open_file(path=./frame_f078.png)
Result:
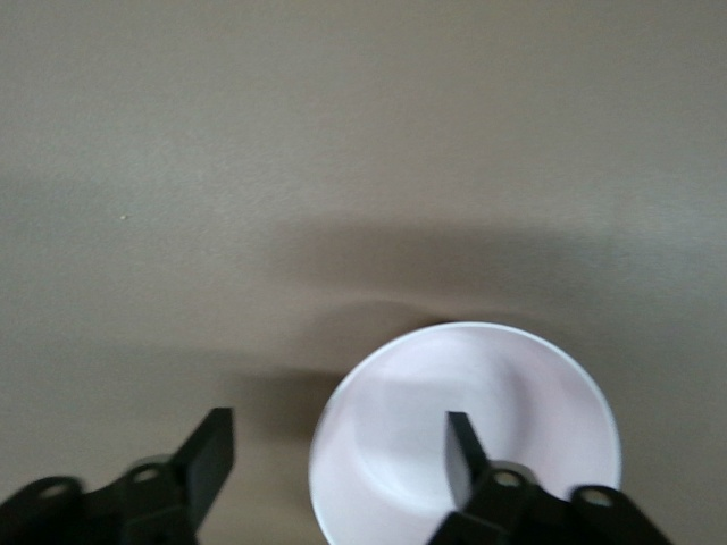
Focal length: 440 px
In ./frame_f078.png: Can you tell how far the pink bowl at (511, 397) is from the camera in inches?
Approx. 8 inches.

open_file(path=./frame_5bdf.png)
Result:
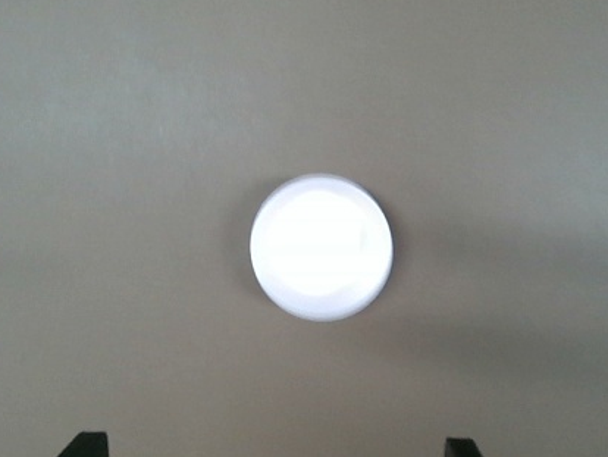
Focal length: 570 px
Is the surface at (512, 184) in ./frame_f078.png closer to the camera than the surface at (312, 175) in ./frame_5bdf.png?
Yes.

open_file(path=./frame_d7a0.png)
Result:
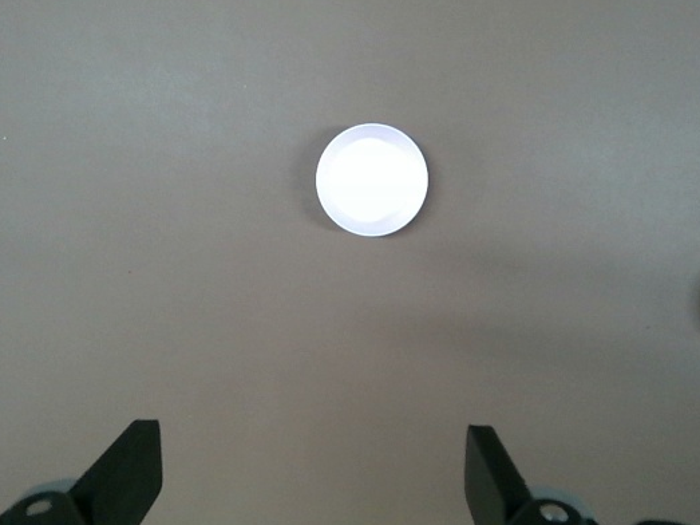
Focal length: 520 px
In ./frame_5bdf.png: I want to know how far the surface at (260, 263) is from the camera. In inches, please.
Approx. 20 inches.

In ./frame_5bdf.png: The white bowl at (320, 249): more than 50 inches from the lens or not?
No.

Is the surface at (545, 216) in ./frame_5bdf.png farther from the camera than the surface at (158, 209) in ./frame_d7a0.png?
No.

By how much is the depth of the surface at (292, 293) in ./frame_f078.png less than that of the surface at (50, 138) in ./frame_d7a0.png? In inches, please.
15 inches.

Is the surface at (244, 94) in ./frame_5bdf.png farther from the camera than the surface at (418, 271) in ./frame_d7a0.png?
No.

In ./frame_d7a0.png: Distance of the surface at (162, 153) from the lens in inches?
Approx. 23 inches.

